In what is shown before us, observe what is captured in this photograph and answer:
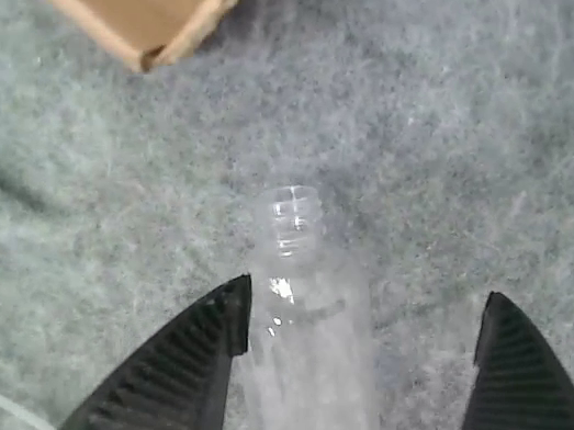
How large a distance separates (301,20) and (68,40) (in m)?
0.068

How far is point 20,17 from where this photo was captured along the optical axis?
145 mm

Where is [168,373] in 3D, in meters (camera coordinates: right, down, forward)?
(-0.023, 0.030, 0.096)

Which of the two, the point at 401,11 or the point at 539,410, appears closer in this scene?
the point at 539,410

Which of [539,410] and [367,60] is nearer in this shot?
[539,410]

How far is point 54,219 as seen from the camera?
16.1 cm

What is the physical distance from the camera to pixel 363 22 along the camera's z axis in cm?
14.8

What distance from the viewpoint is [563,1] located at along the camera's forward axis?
0.148 m

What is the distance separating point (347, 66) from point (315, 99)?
0.045 feet

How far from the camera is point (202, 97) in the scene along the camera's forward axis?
0.500 feet

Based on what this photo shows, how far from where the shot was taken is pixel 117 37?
91mm

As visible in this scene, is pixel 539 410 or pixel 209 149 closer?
pixel 539 410

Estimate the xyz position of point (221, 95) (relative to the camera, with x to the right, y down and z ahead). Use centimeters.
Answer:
(-2.0, -3.6, 15.2)

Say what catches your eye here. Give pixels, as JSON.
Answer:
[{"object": "uncapped bottle", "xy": [304, 315]}]

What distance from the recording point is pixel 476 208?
0.165 metres

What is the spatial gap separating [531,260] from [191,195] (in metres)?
0.119

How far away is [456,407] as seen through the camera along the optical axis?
187 mm

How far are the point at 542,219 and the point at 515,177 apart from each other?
0.062ft
